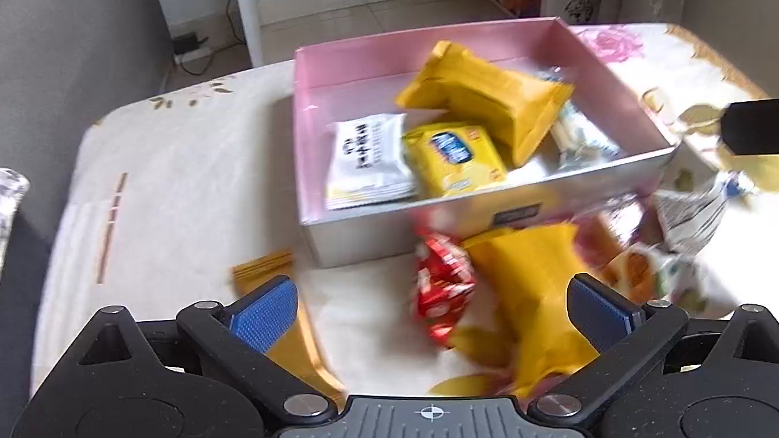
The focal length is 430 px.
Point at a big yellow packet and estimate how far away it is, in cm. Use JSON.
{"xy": [487, 99], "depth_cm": 31.0}
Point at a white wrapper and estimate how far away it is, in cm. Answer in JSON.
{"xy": [692, 217], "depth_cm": 24.1}
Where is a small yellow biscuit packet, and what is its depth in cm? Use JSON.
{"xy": [455, 157], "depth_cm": 29.1}
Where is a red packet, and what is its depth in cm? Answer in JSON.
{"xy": [440, 287], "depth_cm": 22.1}
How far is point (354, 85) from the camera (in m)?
0.387
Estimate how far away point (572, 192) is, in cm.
26.7
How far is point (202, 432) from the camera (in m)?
0.047
